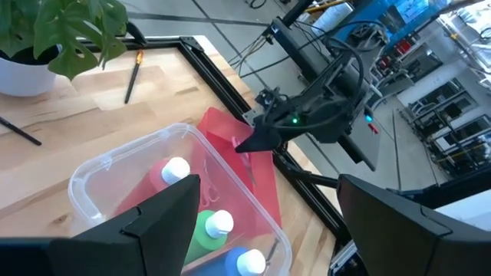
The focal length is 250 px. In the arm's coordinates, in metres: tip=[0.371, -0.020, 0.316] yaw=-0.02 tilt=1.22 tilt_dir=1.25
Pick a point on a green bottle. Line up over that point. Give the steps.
Green bottle: at (213, 227)
Where the gripper would land: below the picture
Gap right in the picture: about 0.075 m
Gap up in the picture: about 0.064 m
Picture right, in the arm's axes = (cos(yaw), sin(yaw)) = (cos(-0.02), sin(-0.02)) = (1.000, -0.020)
Picture up, in the arm's axes = (-sin(yaw), cos(yaw)) = (0.020, 1.000)
Move = gap right * picture right + gap up * picture up = 0.075 * (1.000, -0.020) + 0.064 * (0.020, 1.000) = (0.076, 0.062) m
New position = tip + move = (0.371, -0.020) + (0.076, 0.062) = (0.447, 0.042) m
Length of the move = sqrt(0.076^2 + 0.062^2) = 0.098 m
Lined up before moving (within 0.02 m)? 0.098 >= 0.02, so no
